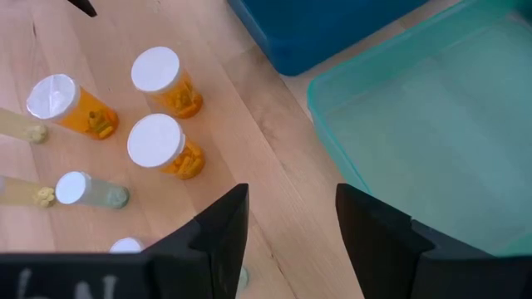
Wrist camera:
Query: Of right or left, which half of the picture contains the cap at (52, 100)?
Result: Left.
Query: If the camera had to face the teal tray at (420, 107) squarely, which way would it rotate, right or left?
Result: Right.
